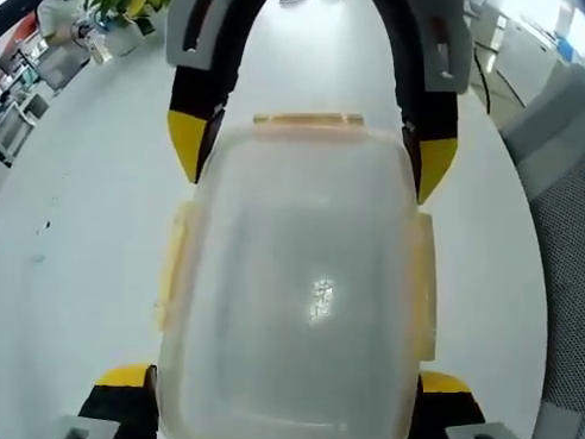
the white bench located at [77, 269] camera range ... 20 centimetres.
the point at [484, 349] camera range ... 13 centimetres.
the point at [245, 211] distance from lens ... 19 centimetres.
farther target (the point at [452, 324], the point at [195, 127]) ... The point at [452, 324].
